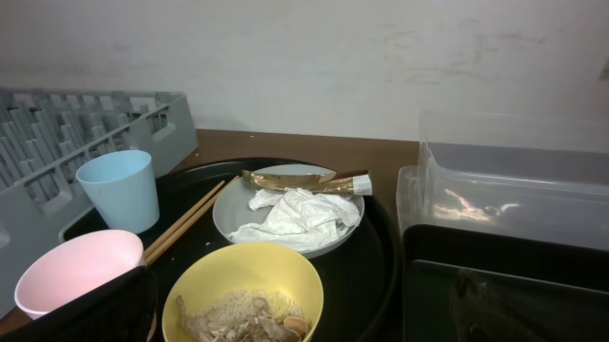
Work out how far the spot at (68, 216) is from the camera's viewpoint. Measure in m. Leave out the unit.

0.340

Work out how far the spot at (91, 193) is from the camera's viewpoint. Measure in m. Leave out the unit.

0.328

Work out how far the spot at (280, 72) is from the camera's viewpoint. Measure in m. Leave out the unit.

0.596

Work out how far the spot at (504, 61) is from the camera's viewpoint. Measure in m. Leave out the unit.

0.510

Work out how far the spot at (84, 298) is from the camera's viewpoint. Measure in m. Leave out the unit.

0.070

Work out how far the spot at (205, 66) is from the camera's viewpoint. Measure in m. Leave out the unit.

0.622

